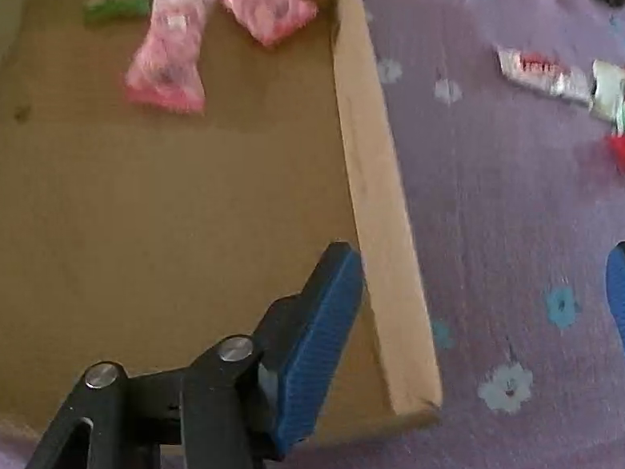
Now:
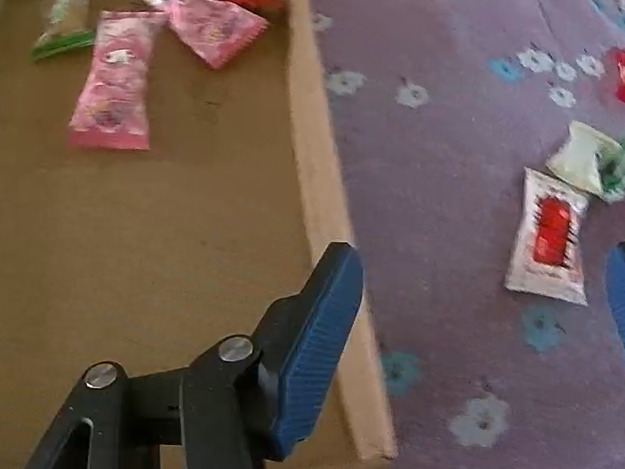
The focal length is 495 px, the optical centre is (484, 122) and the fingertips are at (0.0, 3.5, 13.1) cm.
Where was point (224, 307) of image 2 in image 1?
[271, 270]
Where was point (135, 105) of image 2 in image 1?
[191, 70]
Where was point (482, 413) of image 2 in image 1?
[508, 380]
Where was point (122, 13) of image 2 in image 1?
out of view
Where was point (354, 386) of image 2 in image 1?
[397, 343]
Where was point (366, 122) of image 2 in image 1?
[406, 109]
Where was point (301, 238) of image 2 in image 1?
[347, 210]
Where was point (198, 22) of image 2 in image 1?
[251, 2]
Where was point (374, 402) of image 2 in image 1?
[423, 353]
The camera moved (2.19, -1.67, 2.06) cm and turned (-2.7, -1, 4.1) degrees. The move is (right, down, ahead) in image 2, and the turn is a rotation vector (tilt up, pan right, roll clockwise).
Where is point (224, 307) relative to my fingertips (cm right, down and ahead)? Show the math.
Match in image 1: (271, 270)
Lens distortion: too large to triangulate
Estimated depth ≈ 16.0 cm
Right of the camera ≈ -9.9 cm
Down from the camera ≈ 7.0 cm
Offset = (right, down, depth) - fingertips = (-9.9, 7.0, 16.0) - (0.0, 3.5, 13.1) = (-9.9, 3.5, 2.9) cm
Would the fingertips close on that exact spot? no
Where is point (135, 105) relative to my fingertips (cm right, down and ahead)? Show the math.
Match in image 1: (191, 70)
Lens distortion: too large to triangulate
Estimated depth ≈ 18.0 cm
Right of the camera ≈ -15.5 cm
Down from the camera ≈ -0.8 cm
Offset = (right, down, depth) - fingertips = (-15.5, -0.8, 18.0) - (0.0, 3.5, 13.1) = (-15.5, -4.3, 4.9) cm
Would the fingertips close on that exact spot? no
